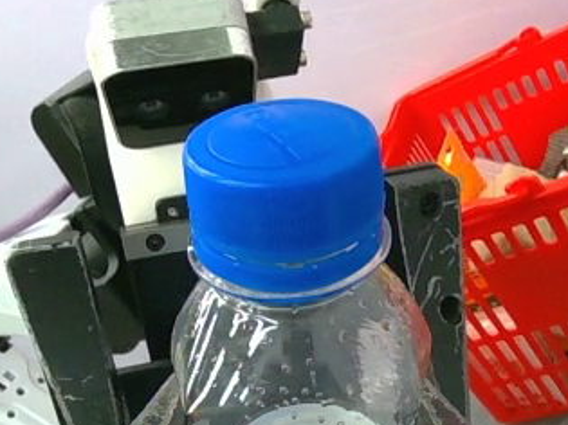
[request] From this view, does the blue cap located at (284, 171) appear narrower than 6 cm?
[reply] yep
[request] What vertical direction in the picture is the blue-labelled bottle located at (300, 337) from the blue cap located at (284, 171), up or down?
[reply] down
